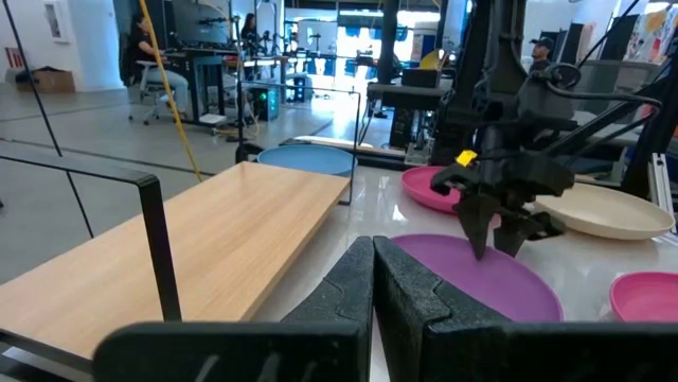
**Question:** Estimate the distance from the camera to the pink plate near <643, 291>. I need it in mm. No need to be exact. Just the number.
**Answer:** 380

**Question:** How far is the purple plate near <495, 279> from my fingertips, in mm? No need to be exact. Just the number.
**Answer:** 335

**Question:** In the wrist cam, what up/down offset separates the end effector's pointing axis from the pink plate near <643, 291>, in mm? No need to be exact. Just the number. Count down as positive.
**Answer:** +176

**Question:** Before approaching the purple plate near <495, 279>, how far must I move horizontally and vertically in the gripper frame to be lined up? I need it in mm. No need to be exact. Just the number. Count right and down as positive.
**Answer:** [+164, +170]

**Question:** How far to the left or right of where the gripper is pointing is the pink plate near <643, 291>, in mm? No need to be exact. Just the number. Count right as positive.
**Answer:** +327

